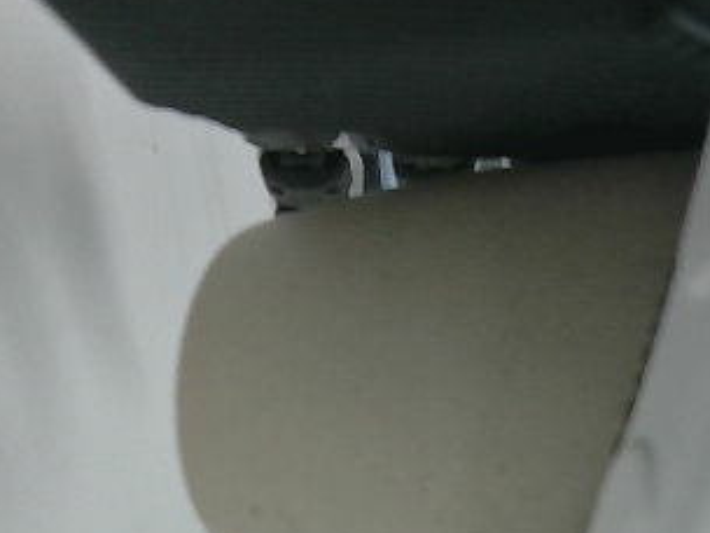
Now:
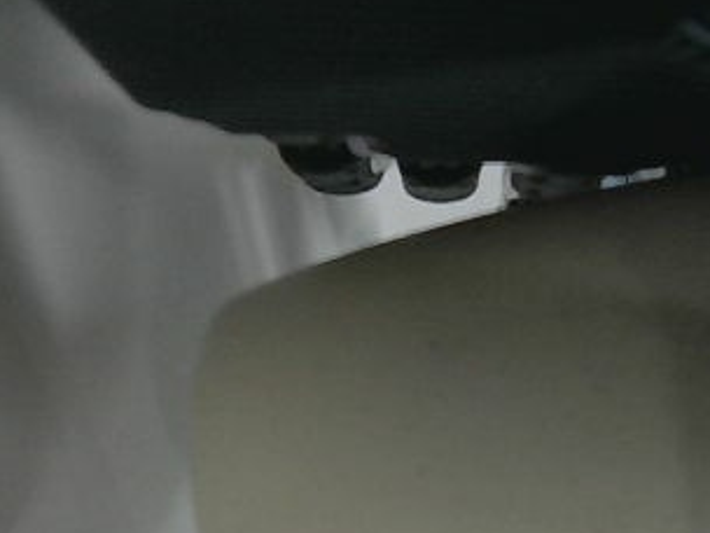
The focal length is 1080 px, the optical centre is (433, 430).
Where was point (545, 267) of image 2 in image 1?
moved
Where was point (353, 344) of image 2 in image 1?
moved
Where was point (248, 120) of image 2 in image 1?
on the gripper
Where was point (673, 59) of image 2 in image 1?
on the gripper
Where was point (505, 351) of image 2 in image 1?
moved
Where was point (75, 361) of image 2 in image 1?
out of view
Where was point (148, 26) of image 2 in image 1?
on the gripper
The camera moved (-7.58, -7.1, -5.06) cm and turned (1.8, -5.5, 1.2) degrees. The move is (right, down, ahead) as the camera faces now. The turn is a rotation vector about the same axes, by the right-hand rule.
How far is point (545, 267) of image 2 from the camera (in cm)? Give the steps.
In image 1: it moved, so can't triangulate
Depth by eye ~ 11.2 cm
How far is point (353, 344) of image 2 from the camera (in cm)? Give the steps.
In image 1: it moved, so can't triangulate
Depth by eye ~ 11.8 cm
